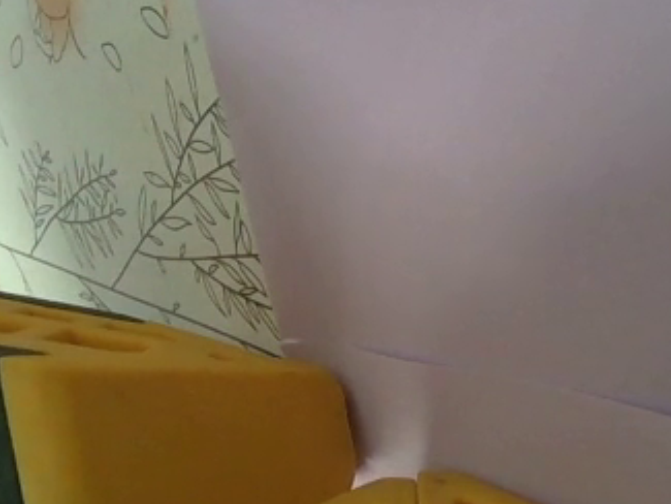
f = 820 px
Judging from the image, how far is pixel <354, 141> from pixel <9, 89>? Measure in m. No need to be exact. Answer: 0.10 m.
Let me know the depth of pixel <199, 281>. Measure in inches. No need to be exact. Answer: 5 in.
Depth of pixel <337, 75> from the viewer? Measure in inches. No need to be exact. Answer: 3 in.
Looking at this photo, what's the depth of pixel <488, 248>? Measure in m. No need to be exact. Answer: 0.08 m.
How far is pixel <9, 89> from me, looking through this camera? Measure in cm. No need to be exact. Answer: 16 cm.
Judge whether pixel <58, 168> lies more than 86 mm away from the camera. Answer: Yes.
